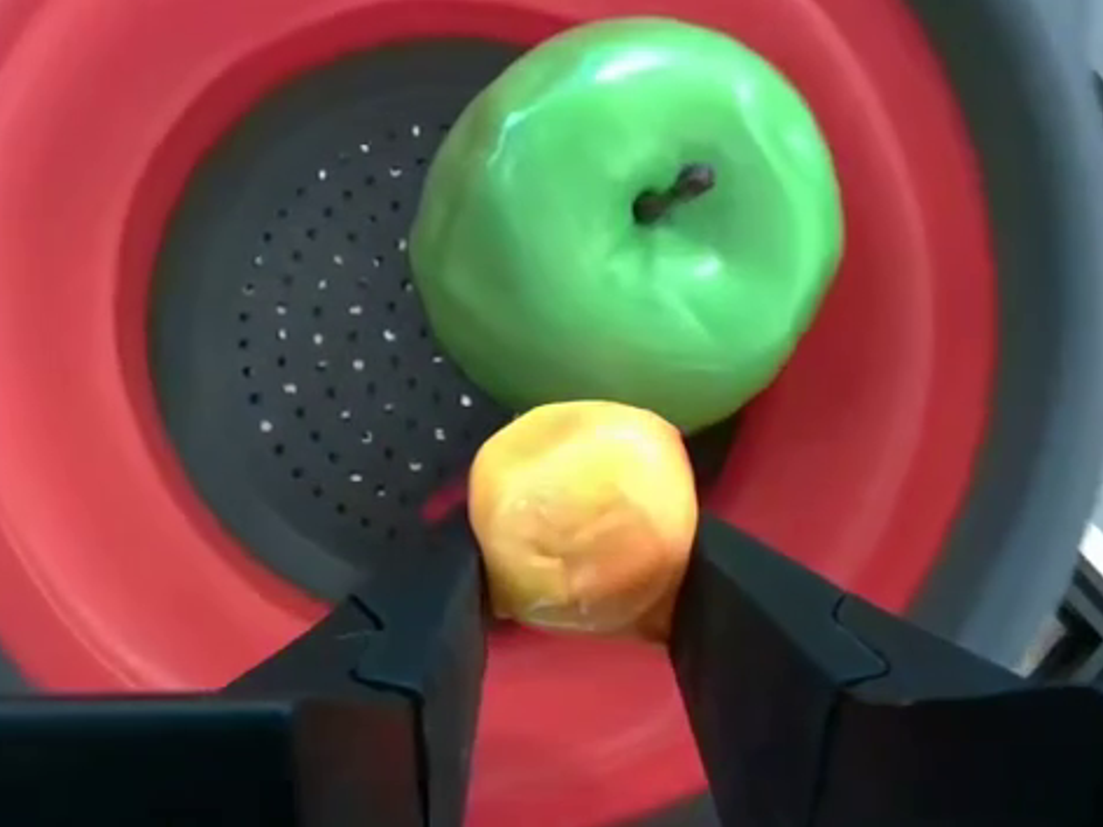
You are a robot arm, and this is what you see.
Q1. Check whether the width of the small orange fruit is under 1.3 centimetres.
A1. No

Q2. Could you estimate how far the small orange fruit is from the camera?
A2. 8.7 centimetres

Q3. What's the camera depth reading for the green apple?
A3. 11.7 centimetres

